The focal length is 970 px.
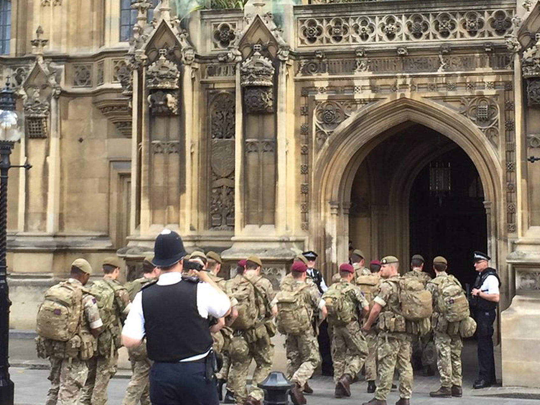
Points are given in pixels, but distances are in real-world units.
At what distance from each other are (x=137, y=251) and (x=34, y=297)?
571 centimetres

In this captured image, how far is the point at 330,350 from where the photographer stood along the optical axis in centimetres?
1520

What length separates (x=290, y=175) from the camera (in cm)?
1514

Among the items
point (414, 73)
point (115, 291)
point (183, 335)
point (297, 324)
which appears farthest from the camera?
point (414, 73)

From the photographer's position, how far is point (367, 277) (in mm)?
14131

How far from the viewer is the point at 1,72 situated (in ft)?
70.1

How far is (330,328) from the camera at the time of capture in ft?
44.3

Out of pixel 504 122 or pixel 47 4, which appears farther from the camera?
pixel 47 4

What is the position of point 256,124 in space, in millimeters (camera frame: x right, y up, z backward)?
(-218, 1217, -15103)

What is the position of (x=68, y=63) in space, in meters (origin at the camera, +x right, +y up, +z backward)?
(-4.33, 3.00, -20.89)

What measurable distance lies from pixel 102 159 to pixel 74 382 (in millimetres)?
11329

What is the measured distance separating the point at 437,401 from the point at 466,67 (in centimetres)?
512

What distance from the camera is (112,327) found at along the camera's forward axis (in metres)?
10.4

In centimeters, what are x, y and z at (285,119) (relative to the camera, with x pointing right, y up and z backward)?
(24, 128, -1500)

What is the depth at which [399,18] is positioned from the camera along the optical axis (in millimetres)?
14870

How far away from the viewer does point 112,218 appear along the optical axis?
20.6 metres

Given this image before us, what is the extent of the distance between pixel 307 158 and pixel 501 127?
9.93ft

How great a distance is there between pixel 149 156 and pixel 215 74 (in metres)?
1.71

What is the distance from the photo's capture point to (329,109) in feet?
50.1

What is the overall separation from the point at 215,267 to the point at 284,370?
9.53 ft

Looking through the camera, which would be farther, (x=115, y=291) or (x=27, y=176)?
(x=27, y=176)

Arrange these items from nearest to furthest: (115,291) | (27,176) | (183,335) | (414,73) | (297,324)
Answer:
(183,335)
(115,291)
(297,324)
(414,73)
(27,176)
